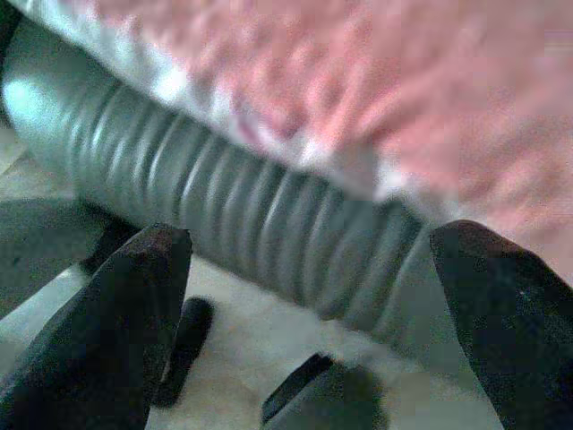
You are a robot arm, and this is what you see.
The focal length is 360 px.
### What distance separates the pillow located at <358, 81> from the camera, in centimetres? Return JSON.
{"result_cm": 14.8}

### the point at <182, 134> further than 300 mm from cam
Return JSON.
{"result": false}

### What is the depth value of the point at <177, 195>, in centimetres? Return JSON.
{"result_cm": 23.7}

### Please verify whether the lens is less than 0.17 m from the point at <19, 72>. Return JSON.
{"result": false}

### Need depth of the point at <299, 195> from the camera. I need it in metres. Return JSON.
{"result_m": 0.195}

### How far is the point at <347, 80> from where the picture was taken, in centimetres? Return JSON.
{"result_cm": 15.0}

